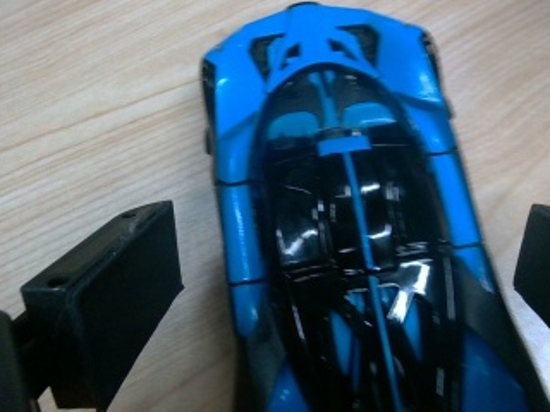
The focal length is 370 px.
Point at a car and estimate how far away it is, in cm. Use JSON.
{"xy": [375, 330], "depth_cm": 6.9}
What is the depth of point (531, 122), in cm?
12.5
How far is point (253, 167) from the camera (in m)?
0.09
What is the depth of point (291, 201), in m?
0.08
